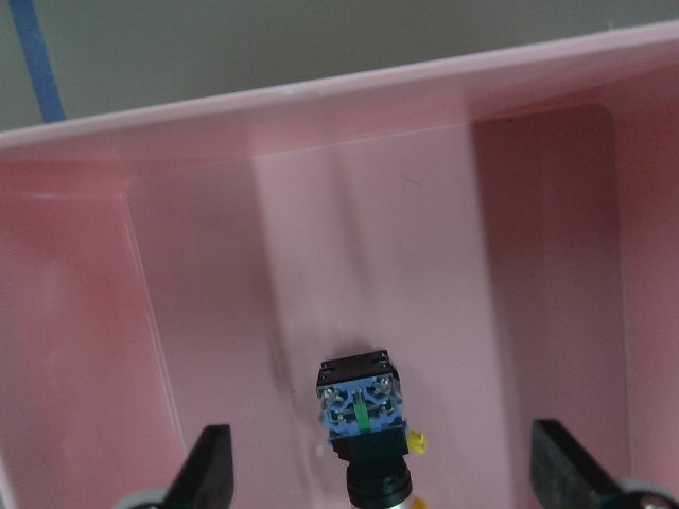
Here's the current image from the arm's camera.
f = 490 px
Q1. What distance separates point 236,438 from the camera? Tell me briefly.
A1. Close to 23.9cm.

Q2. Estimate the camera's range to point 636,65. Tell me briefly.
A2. 14.3cm, roughly.

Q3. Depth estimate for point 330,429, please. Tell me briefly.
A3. Estimated at 21.1cm.

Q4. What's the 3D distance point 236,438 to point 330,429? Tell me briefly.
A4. Roughly 5.6cm.

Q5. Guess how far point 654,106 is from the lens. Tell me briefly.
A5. Around 18.8cm.

